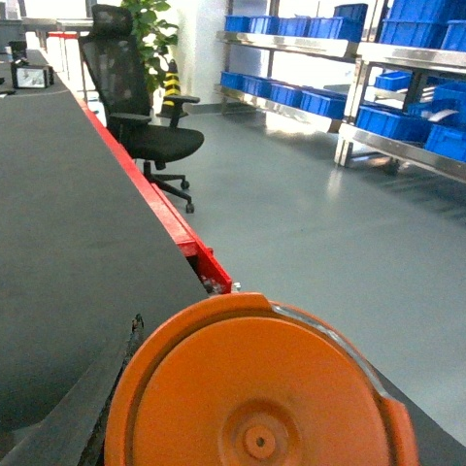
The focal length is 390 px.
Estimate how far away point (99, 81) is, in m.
2.11
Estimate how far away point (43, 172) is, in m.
0.81
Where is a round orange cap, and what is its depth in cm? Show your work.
Position in the image: (252, 389)
Endpoints: (120, 379), (379, 379)
Span in pixels = 379 - 120 = 259 px
Physical span ~ 4.4 cm
Depth = focal length * physical span / span in pixels = 390 * 4.4 / 259 = 6.6 cm
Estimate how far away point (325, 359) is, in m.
0.07
